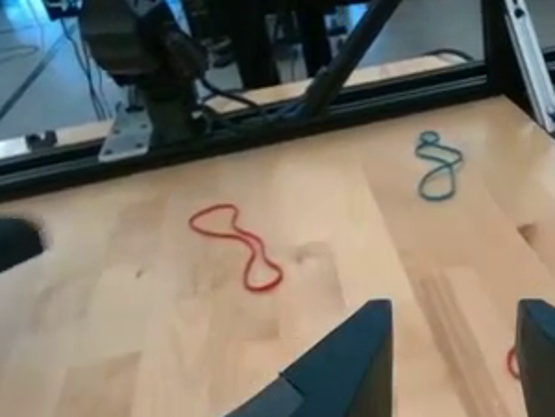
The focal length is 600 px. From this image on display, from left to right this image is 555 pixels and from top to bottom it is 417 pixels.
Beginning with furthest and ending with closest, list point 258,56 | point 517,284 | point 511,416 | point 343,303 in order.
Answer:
point 258,56, point 343,303, point 517,284, point 511,416

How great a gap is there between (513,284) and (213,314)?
21.0 centimetres

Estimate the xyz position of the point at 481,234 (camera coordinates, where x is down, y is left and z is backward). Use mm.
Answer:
(20, -156, -439)

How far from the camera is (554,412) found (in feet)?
0.264

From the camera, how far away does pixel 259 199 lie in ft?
1.858

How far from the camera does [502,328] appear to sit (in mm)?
353

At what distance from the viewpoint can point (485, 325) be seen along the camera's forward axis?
35.8 centimetres

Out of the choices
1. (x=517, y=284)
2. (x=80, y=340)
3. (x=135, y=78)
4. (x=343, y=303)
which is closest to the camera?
(x=517, y=284)

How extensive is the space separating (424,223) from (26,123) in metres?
3.303

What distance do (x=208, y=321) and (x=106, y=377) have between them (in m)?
0.072

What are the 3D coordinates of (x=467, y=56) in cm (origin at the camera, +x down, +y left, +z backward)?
(-19.0, -23.6, -72.5)

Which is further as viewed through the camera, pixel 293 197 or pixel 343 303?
pixel 293 197

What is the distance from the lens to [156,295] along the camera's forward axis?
47.5 centimetres

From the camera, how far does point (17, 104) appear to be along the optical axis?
12.277ft

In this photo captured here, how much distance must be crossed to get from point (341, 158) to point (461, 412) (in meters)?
0.334

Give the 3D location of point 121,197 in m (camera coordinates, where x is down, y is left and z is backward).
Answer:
(-0.010, 0.148, -0.632)

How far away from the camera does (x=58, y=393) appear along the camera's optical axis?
1.340ft

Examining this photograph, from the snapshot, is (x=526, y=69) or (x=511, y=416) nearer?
(x=511, y=416)

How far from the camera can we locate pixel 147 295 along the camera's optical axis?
478mm

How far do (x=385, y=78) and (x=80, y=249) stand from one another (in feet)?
1.272

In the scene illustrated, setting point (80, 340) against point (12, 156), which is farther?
point (12, 156)

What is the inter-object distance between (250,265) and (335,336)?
1.289 ft

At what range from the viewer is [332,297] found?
421 mm
